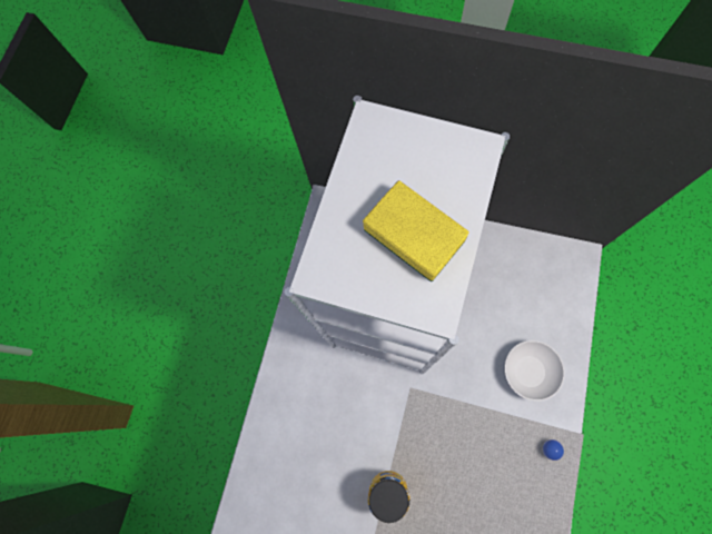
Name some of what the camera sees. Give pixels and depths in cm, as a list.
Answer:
- sponge (415, 230): 59.2 cm
- ball (553, 450): 100.5 cm
- jar (388, 496): 92.8 cm
- bowl (534, 371): 108.9 cm

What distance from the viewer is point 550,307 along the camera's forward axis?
1.13 meters

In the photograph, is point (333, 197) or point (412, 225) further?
point (333, 197)

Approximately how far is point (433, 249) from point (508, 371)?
0.61 m

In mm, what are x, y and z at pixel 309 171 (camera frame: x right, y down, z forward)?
(-111, -230, 1187)

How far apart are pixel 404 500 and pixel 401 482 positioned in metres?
0.03

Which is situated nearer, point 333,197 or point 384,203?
point 384,203

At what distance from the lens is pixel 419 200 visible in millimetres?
603

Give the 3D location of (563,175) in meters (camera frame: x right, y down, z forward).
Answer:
(0.398, -0.176, 0.915)

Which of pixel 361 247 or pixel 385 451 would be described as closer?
pixel 361 247

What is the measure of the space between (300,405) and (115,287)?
54.49 inches

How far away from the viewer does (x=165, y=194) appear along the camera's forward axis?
224.3 centimetres

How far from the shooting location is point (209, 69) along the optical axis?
241.8cm

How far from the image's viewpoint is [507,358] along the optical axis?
1.06m

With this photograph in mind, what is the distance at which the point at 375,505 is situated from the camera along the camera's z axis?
925mm

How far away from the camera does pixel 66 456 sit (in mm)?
1950

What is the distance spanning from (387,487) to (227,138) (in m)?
1.83

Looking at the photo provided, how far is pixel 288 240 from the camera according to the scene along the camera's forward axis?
2146mm
